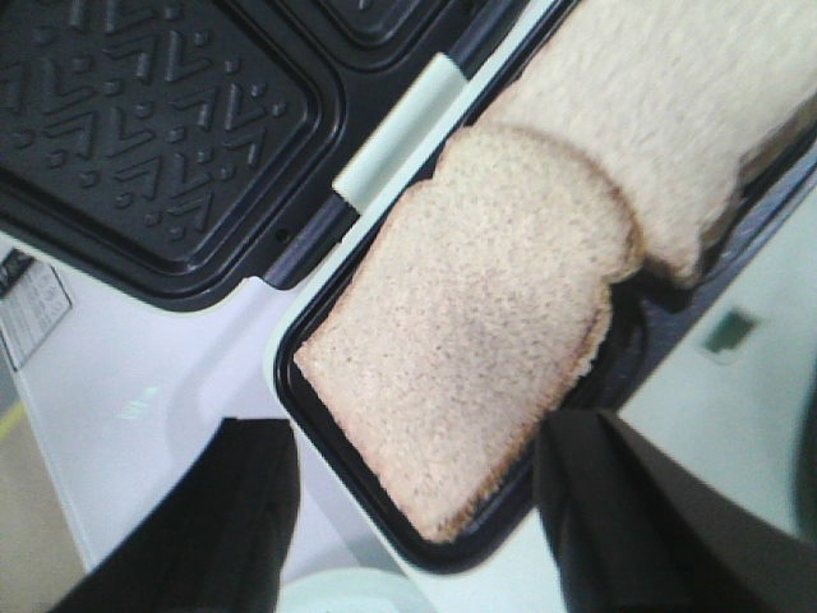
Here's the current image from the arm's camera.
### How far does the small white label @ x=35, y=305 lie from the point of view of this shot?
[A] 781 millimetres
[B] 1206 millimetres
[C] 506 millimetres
C

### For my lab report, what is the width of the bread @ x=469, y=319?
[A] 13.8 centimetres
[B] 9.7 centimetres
A

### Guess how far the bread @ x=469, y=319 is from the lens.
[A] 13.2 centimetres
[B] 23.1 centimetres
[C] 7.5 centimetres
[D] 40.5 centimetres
B

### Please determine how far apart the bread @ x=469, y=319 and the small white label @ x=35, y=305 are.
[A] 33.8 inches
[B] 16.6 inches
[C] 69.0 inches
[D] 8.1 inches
B

